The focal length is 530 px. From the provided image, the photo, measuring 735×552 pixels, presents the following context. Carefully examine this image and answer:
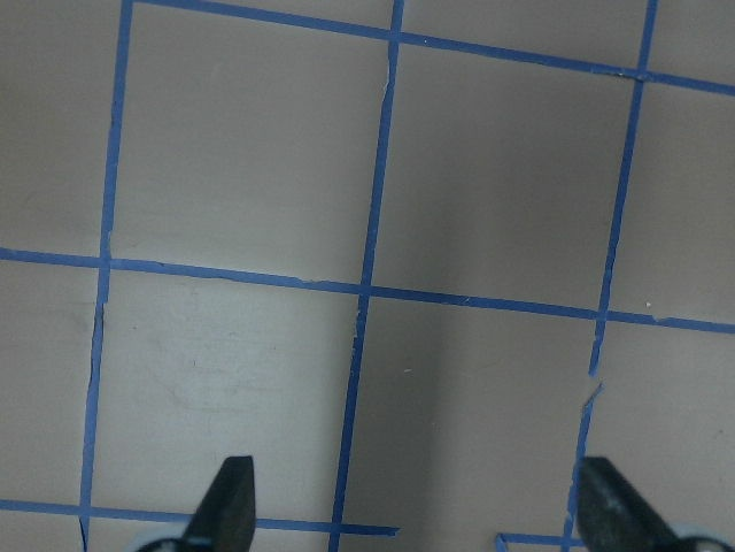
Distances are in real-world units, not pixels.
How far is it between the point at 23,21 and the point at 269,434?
43.0 centimetres

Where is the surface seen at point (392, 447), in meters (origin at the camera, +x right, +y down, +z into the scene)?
(0.019, 0.171, 0.526)

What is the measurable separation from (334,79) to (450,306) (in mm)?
239

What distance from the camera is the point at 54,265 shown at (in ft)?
1.577

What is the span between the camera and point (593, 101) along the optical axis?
1.683ft

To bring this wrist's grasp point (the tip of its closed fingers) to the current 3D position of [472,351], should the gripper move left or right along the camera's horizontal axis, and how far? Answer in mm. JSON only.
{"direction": "right", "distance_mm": 87}

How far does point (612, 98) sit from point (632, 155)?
5.9 cm

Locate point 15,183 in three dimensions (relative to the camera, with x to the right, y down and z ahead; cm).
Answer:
(-31.8, -8.2, 47.1)

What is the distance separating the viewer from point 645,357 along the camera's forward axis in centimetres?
54.2

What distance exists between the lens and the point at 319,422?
1.696ft

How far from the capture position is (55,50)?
0.464 meters

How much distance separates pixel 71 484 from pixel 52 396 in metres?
0.087

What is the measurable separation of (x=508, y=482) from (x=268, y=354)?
0.275 m

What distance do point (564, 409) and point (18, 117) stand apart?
1.908 ft

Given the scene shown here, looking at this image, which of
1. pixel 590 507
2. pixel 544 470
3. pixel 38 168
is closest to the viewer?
pixel 590 507

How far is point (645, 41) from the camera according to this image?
51.2 centimetres

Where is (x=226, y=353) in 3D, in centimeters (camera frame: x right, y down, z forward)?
(-13.8, 7.4, 50.2)

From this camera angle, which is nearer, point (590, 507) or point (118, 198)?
point (590, 507)

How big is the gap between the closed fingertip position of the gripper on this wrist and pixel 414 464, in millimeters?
392

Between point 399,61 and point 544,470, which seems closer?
point 399,61

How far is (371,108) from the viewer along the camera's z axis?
49.4 centimetres

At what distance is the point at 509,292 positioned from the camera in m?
0.523

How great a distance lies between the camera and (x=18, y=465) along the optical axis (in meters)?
0.494

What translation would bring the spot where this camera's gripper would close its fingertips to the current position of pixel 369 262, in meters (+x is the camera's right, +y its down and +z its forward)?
(-0.015, -0.070, 0.347)

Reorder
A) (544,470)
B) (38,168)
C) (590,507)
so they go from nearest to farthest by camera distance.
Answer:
(590,507), (38,168), (544,470)

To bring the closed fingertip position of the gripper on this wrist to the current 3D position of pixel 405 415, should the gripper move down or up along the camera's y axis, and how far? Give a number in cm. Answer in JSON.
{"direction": "down", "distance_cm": 8.0}
